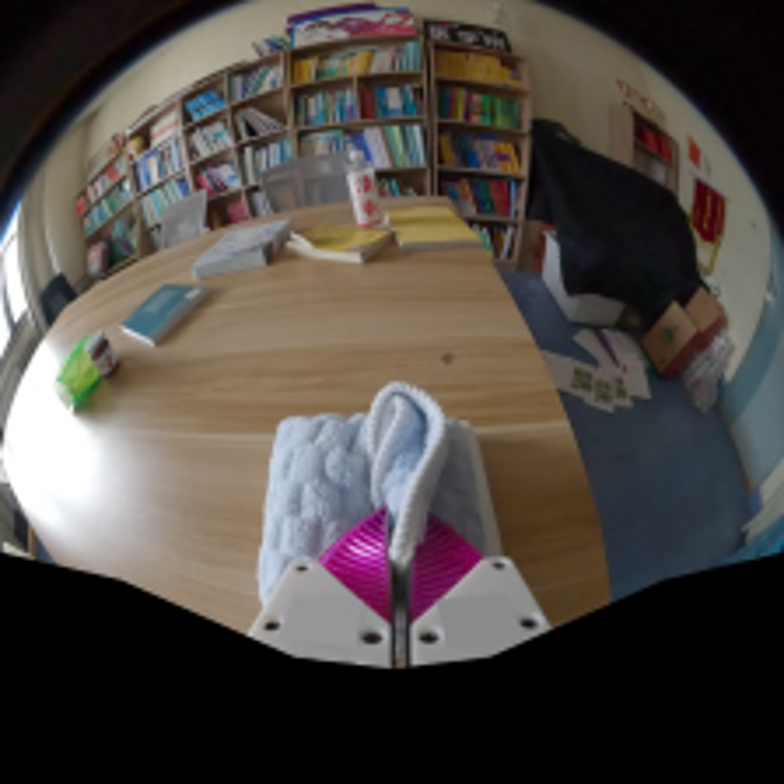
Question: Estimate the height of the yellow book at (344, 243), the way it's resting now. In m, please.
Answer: It's 0.040 metres tall.

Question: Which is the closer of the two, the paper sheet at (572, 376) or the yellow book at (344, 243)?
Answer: The yellow book is closer to the camera.

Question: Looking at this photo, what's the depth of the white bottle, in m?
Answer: Around 0.533 metres.

